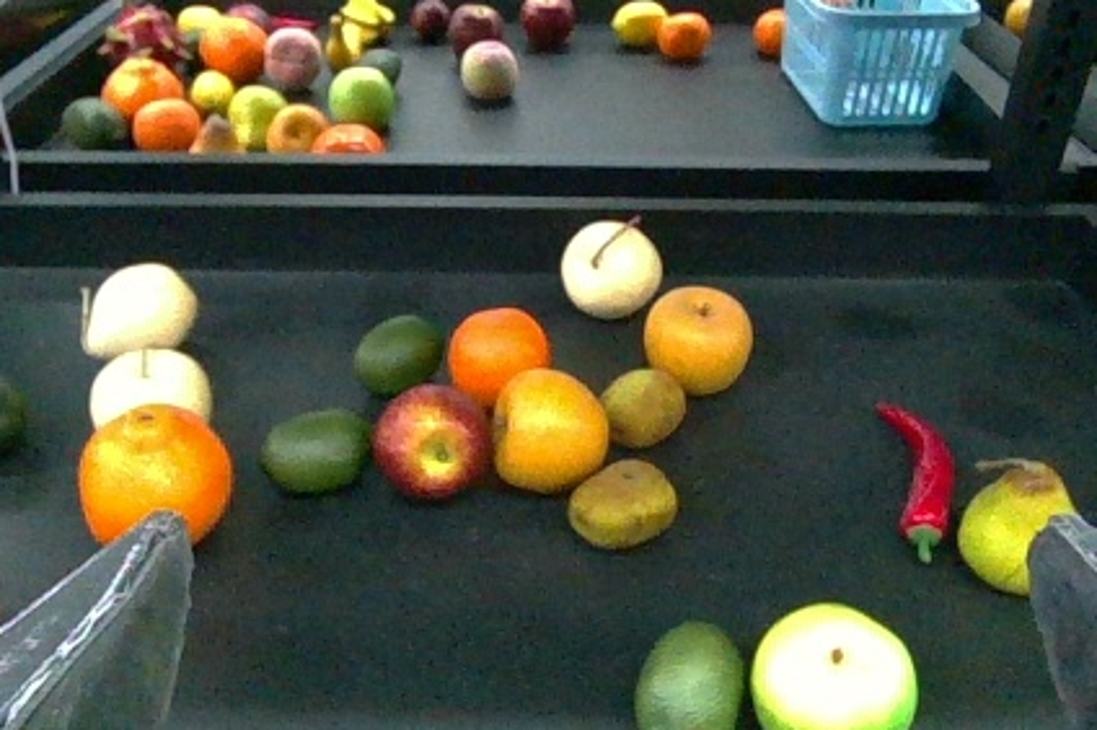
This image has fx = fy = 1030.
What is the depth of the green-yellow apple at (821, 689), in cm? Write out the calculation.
Actual span ≈ 8.2 cm
Opposite edges: (751, 689), (917, 689)
Span in the image = 917 − 751 = 166 px
Depth = focal length × actual span / span in the image = 1030 × 8.2 / 166 = 50.9 cm
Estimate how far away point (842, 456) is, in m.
0.758
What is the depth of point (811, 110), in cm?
140.5
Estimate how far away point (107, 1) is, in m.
1.623
